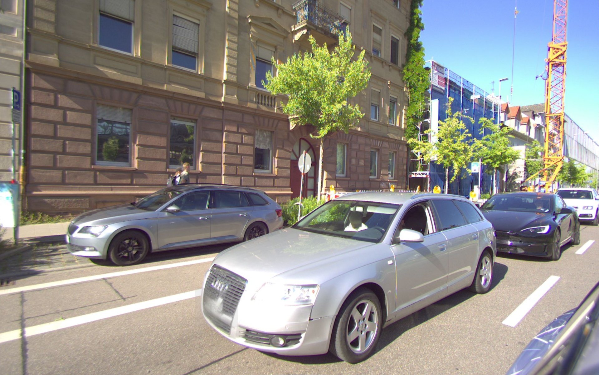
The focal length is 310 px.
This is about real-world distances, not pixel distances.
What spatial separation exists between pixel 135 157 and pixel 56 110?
2.47 metres

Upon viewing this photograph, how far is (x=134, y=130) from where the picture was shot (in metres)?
10.5

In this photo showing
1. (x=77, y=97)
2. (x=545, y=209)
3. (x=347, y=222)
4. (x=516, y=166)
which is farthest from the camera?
(x=516, y=166)

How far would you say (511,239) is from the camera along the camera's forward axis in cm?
658

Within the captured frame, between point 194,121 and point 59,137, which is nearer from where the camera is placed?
point 59,137

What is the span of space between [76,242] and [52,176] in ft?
16.0

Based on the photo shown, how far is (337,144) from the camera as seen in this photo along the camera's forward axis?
17110 mm

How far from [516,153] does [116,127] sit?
26.5 metres

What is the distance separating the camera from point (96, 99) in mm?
9796

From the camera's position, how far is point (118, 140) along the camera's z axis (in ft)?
34.1

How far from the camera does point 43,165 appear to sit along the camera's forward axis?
893 centimetres

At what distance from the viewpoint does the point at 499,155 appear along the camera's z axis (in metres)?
24.7

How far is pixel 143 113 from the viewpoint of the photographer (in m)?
10.6

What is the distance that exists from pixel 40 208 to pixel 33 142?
1790mm

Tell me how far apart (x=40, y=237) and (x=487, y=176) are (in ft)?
105

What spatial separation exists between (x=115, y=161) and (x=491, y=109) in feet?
102

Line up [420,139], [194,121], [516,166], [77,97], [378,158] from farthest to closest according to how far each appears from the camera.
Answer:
[516,166] > [378,158] > [420,139] > [194,121] > [77,97]

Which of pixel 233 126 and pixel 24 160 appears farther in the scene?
pixel 233 126

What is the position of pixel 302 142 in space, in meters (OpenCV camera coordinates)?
(0.37, -2.09, 16.47)

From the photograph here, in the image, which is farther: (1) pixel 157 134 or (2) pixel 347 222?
(1) pixel 157 134

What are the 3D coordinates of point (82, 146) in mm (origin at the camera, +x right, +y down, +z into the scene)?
(-6550, -1107, 9524)

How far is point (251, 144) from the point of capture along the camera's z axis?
13496mm

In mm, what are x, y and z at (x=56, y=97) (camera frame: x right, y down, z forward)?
(-7014, -2432, 9090)
